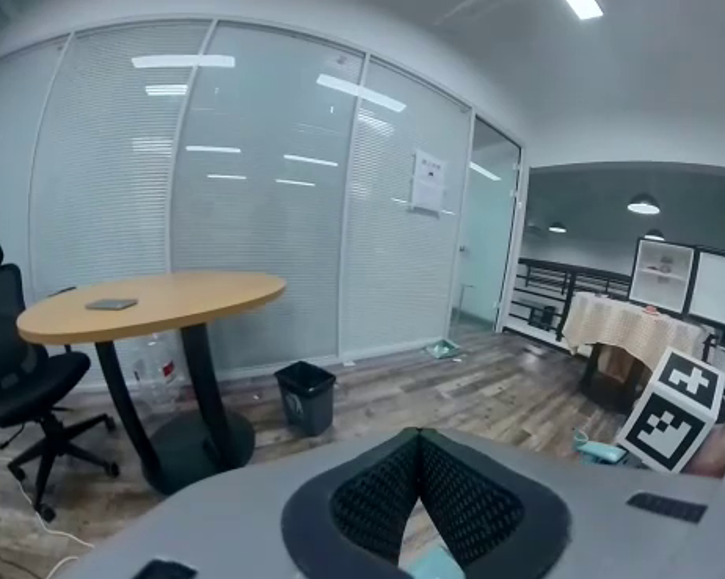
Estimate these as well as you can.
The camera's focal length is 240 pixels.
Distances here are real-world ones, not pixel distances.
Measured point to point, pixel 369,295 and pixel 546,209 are 4.47 m apart.
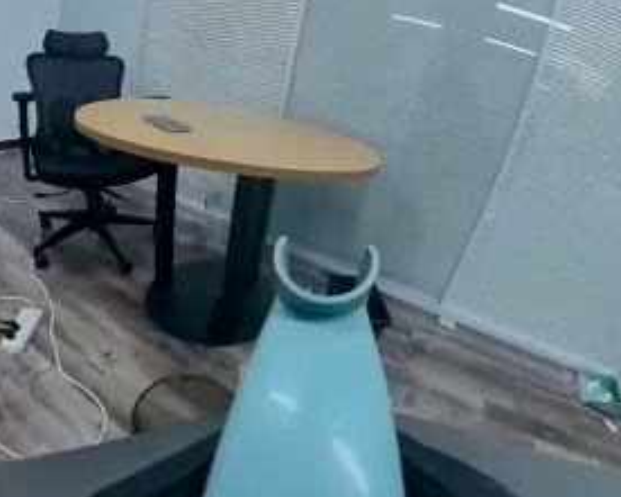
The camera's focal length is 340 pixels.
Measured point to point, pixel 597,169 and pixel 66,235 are 2.33 m apart.
